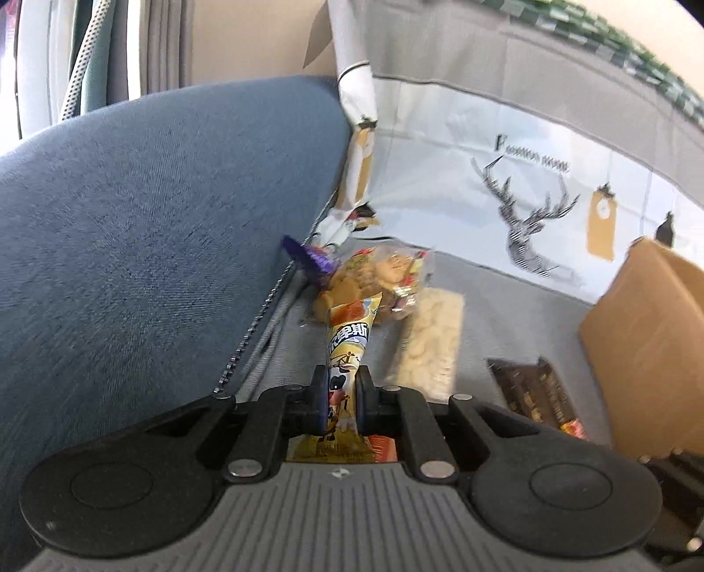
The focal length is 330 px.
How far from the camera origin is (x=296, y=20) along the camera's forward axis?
0.522 m

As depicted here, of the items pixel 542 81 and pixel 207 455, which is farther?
pixel 542 81

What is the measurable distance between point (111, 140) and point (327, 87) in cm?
35.8

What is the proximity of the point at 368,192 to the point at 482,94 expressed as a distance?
238mm

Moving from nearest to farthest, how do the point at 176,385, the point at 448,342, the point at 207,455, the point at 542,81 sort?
1. the point at 207,455
2. the point at 176,385
3. the point at 448,342
4. the point at 542,81

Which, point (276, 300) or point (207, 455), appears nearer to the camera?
point (207, 455)

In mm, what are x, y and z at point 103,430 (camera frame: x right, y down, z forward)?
(-74, 42, 75)

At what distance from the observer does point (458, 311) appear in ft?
0.835

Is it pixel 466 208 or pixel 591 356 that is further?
pixel 466 208

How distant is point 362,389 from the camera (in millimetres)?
117

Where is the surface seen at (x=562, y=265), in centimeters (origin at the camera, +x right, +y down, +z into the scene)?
(32.0, -4.1, 39.8)

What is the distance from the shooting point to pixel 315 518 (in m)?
0.047

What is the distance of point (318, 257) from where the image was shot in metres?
0.218

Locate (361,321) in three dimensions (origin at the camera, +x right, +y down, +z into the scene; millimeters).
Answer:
(9, 14, 170)

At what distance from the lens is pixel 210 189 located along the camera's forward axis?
5.36 inches

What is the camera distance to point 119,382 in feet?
0.278

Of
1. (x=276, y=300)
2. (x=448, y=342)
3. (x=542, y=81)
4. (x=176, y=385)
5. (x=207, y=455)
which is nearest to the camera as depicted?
(x=207, y=455)

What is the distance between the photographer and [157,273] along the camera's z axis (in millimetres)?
103

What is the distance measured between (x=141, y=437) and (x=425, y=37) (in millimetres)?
548

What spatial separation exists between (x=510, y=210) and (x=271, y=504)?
48.3 centimetres

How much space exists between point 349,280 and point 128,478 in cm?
20.1

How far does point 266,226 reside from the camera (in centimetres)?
18.9

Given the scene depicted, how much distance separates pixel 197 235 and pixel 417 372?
0.153 meters
